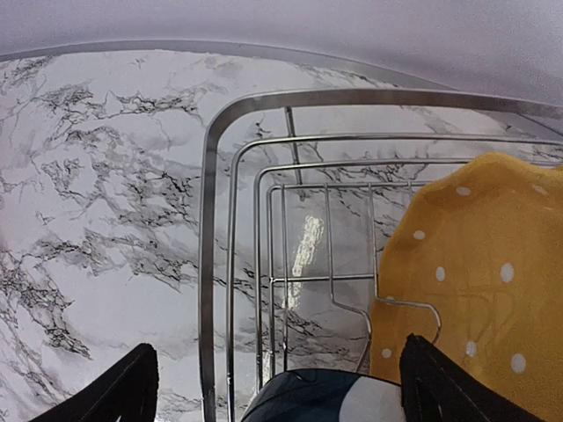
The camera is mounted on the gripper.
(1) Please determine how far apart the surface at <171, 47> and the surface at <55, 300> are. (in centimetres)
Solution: 29.2
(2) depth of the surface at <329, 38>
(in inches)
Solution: 9.6
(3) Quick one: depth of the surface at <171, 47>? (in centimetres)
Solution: 28.8
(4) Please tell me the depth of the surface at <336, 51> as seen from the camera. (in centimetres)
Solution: 25.4
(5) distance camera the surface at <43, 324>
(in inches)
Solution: 9.3
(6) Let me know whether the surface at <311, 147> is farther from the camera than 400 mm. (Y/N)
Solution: N
